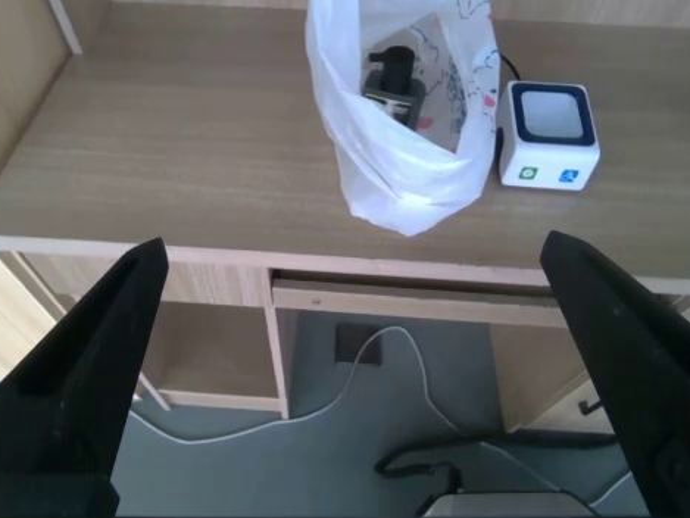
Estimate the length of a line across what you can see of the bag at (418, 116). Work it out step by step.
Actual size ≈ 14.9 cm
Endpoints: (322, 116), (495, 116)
Apparent size = 495 − 322 = 173 px
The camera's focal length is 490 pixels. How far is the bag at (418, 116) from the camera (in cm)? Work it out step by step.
Depth = focal length × actual size ÷ apparent size = 490 × 14.9 ÷ 173 = 42.2 cm
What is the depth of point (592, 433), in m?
1.030
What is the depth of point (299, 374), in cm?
110.3
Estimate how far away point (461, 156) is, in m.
0.382
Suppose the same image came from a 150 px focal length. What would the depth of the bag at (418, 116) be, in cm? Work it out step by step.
Depth = focal length × actual size ÷ apparent size = 150 × 14.9 ÷ 173 = 12.9 cm
